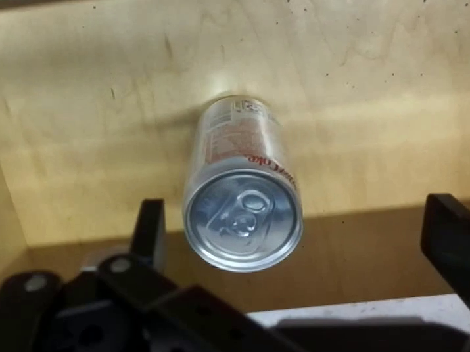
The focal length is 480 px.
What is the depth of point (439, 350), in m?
0.089
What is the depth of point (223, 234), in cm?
21.7
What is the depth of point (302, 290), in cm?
33.6
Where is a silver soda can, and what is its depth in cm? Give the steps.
Location: (242, 205)
Opposite edges: (184, 199), (288, 171)
Apparent size = √((288 - 184)² + (199 - 171)²) = 108 px
Real size ≈ 4.8 cm
Distance = focal length × real size / apparent size = 480 × 4.8 / 108 = 21.3 cm
